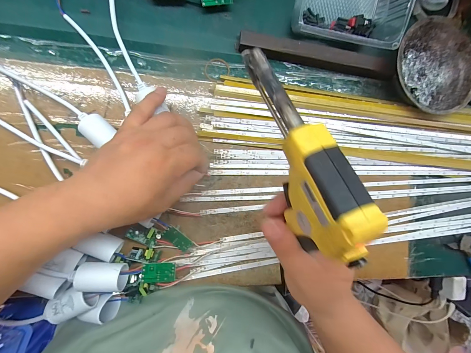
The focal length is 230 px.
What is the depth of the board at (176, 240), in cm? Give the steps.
Edges: (163, 230), (192, 248)
True size ≈ 4.0 cm
Size in pixels = √((192 - 163)² + (248 - 230)²) = 34 px
Depth = focal length × true size / size in pixels = 230 × 4.0 / 34 = 27.1 cm
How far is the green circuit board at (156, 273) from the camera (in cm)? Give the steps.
Edges: (141, 273), (175, 272)
True size ≈ 3.8 cm
Size in pixels = √((175 - 141)² + (273 - 272)²) = 34 px
Depth = focal length × true size / size in pixels = 230 × 3.8 / 34 = 25.7 cm
